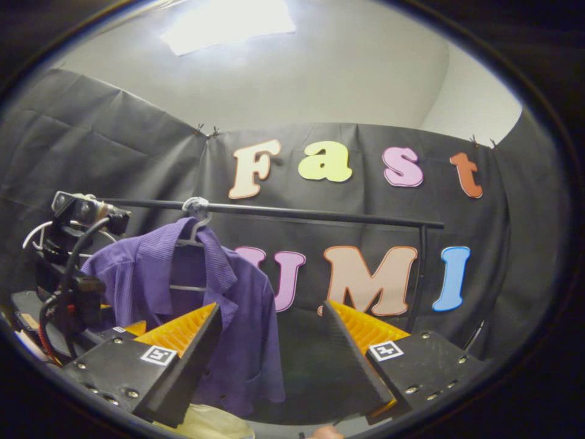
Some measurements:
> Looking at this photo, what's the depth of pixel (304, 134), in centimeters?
~95.7cm.
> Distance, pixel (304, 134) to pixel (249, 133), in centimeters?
~36.0cm.
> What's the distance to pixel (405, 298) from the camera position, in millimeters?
~573mm.
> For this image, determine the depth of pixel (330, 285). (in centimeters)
~63.7cm.
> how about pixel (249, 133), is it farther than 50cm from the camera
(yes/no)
Yes.
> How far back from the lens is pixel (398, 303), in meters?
~0.576m.
